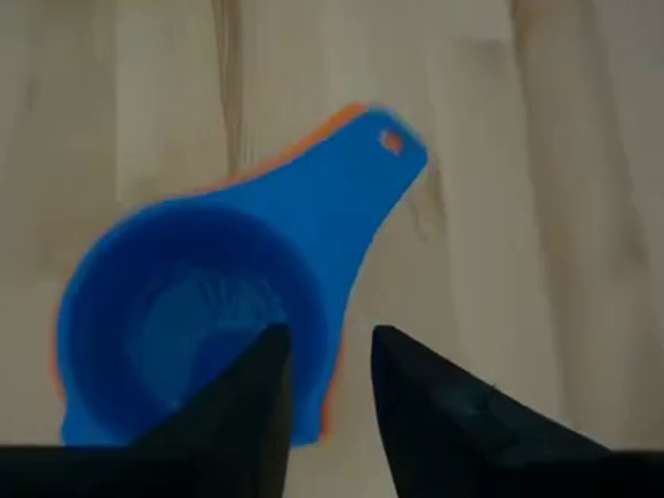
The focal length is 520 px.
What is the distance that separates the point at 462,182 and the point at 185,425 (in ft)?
0.640

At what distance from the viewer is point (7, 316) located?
187 mm

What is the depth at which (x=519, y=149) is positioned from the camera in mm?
243

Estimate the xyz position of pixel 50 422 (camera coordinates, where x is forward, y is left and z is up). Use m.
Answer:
(0.182, 0.104, -0.064)

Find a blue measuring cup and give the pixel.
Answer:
(189, 315)

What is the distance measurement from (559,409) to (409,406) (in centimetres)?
16.2

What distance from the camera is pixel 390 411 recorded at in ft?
0.308

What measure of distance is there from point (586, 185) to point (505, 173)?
39 mm

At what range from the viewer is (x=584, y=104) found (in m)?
0.255

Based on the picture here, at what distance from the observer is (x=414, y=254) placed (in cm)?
22.2

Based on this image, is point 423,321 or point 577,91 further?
point 577,91

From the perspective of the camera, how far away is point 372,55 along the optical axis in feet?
0.790

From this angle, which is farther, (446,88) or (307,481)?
(446,88)

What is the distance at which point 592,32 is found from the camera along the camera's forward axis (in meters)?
0.265

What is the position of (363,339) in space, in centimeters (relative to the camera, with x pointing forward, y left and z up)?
(21.0, -1.2, -3.7)

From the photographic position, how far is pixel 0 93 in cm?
20.6

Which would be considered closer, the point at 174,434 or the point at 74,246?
the point at 174,434

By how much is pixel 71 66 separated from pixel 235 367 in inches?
7.52
